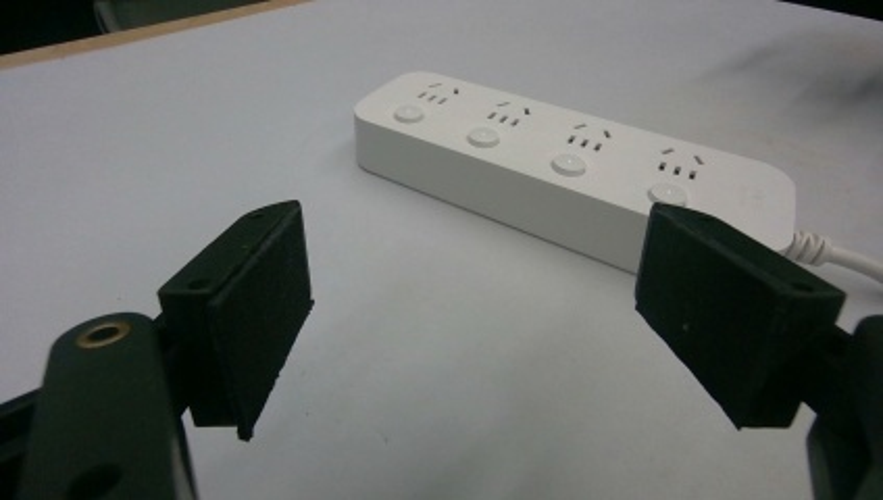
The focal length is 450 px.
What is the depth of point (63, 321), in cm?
17.5
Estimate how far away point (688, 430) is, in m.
0.146
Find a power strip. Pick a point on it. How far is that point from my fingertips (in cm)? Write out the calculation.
Where the fingertips would meet: at (481, 258), depth ≈ 11.2 cm
Power strip: at (557, 171), depth ≈ 19.6 cm
Ahead = object depth - fingertip depth = 19.6 - 11.2 = 8.4 cm
Right of the fingertips ≈ 4.0 cm
Down from the fingertips ≈ -3.6 cm
Straight-line distance = √(ahead² + right² + down²) = √(8.4² + 4.0² + (-3.6)²) = 10.0 cm
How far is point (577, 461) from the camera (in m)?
0.139
